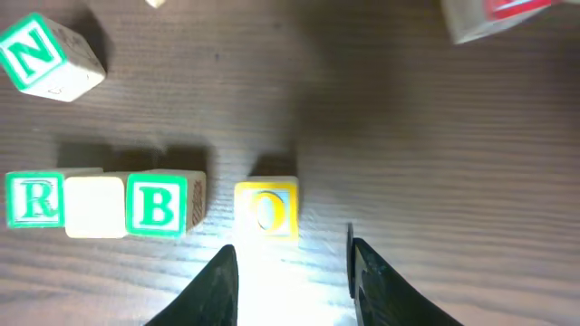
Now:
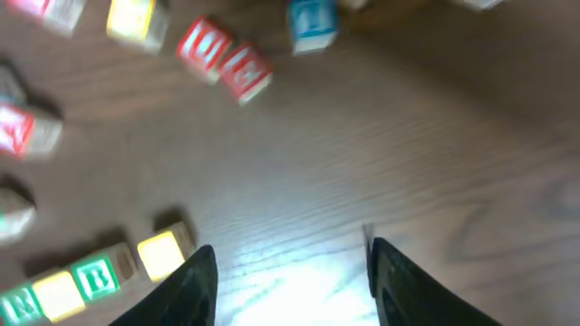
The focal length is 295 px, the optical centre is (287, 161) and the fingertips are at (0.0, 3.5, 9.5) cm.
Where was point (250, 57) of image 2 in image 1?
out of view
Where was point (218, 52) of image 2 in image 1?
out of view
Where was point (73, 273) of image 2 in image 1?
[128, 187]
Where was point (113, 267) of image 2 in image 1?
[187, 201]
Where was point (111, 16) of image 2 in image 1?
out of view
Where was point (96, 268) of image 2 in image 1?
[162, 193]
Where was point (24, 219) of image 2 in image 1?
[88, 84]
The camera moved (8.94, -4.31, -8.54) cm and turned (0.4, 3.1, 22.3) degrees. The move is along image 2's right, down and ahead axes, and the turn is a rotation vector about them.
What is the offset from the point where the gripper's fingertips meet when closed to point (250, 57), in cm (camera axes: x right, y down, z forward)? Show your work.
In image 1: out of view, so can't triangulate
Depth by eye ≈ 21.9 cm
Right of the camera = (x - centre x) * depth / focal length = (250 - 287) * 21.9 / 295 = -2.7 cm
Down from the camera = (y - centre y) * depth / focal length = (57 - 161) * 21.9 / 295 = -7.7 cm
Offset = (right, down, depth) - fingertips = (-2.7, -7.7, 21.9) - (0.0, 3.5, 9.5) = (-2.7, -11.2, 12.4) cm
Between the fingers? no
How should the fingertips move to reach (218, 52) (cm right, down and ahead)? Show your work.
In image 1: out of view, so can't triangulate
Depth by eye ≈ 21.8 cm
Right of the camera = (x - centre x) * depth / focal length = (218 - 287) * 21.8 / 295 = -5.1 cm
Down from the camera = (y - centre y) * depth / focal length = (52 - 161) * 21.8 / 295 = -8.1 cm
Offset = (right, down, depth) - fingertips = (-5.1, -8.1, 21.8) - (0.0, 3.5, 9.5) = (-5.1, -11.6, 12.3) cm
Between the fingers? no
